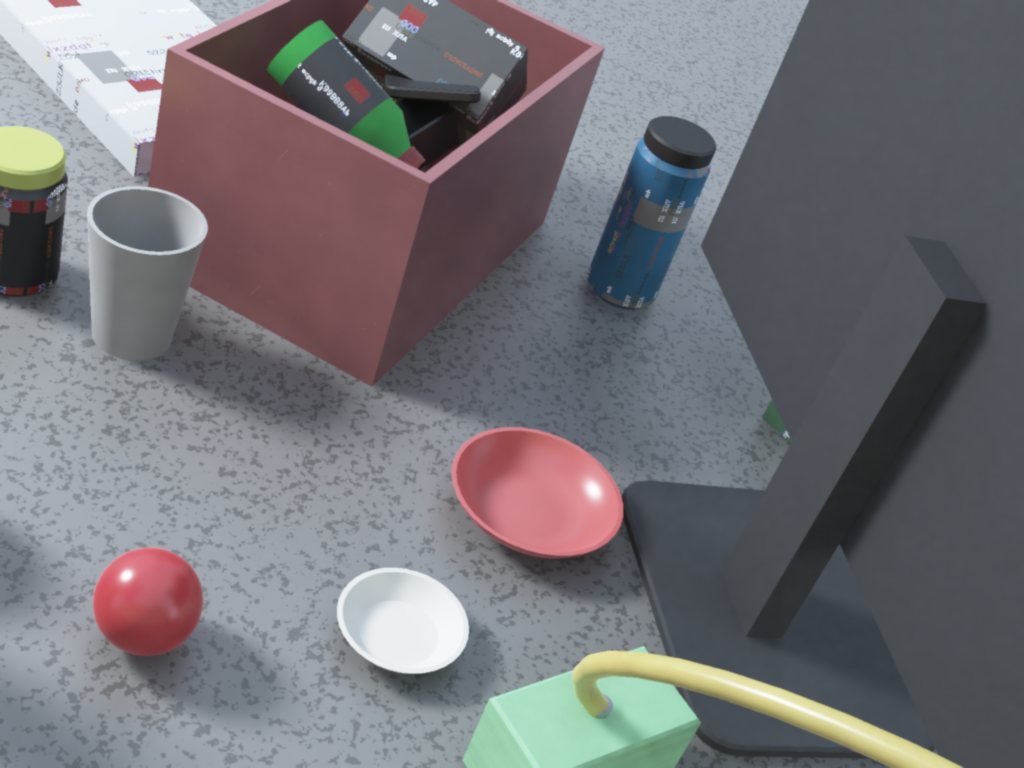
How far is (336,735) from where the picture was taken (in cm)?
73.5

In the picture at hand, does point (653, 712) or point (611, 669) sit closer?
point (611, 669)

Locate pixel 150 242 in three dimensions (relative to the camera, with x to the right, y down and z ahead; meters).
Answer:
(-0.242, -0.095, 0.921)

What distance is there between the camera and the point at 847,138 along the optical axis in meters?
0.86

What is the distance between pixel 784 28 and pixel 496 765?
4.056ft

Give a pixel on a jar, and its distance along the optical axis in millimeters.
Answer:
(651, 212), 1065 millimeters

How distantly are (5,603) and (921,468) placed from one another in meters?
0.50

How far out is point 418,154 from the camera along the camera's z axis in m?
0.95

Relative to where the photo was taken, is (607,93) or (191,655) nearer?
(191,655)

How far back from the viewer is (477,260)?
3.463ft

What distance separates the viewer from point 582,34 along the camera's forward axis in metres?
1.53

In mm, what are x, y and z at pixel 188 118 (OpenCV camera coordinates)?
(-215, -177, 917)

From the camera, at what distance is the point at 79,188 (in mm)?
1045

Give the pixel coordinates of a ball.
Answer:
[148,601]

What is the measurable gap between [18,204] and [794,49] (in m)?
0.52

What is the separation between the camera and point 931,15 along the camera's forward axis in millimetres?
784

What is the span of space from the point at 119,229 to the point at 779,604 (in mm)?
488

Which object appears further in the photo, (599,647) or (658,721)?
(599,647)

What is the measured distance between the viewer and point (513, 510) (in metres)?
0.90
